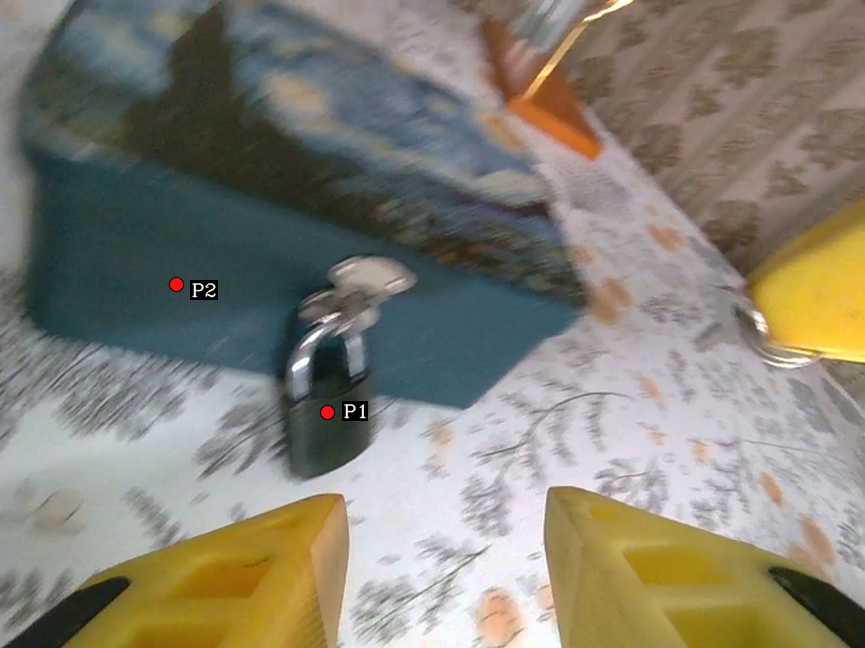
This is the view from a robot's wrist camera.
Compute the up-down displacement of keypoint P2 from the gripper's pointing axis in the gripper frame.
1.9 cm up.
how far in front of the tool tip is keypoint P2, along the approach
6.4 cm.
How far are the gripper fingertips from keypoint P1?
7.6 cm.
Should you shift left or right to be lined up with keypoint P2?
Left.
